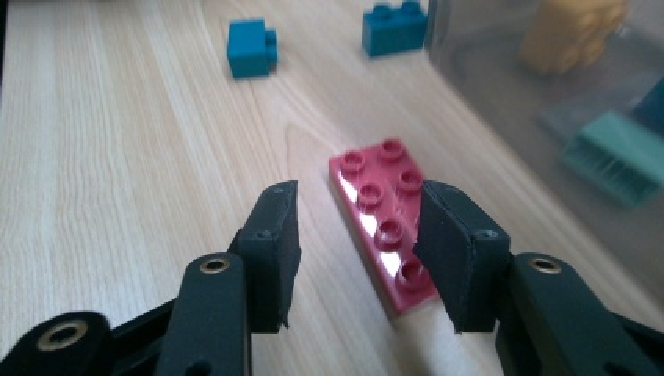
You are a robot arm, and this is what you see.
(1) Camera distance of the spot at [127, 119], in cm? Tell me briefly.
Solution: Around 16.7 centimetres.
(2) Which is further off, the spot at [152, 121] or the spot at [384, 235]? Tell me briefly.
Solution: I'd go with the spot at [152, 121].
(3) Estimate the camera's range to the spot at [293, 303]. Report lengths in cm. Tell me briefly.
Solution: Approximately 11.3 centimetres.
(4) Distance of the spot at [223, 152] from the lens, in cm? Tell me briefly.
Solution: Depth: 15.2 centimetres.
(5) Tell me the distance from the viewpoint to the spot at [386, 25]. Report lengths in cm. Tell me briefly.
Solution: I'd estimate 17.3 centimetres.
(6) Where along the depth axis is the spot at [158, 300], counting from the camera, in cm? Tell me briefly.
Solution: 11.6 centimetres or so.
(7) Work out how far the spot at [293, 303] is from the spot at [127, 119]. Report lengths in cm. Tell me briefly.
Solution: Roughly 12.6 centimetres in a straight line.
